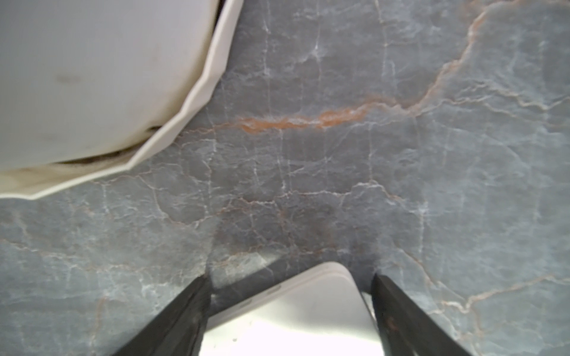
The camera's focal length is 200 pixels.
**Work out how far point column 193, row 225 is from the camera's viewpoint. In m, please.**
~0.09 m

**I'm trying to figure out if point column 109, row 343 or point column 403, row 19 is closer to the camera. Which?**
Point column 403, row 19

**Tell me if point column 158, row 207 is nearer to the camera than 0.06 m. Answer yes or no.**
No

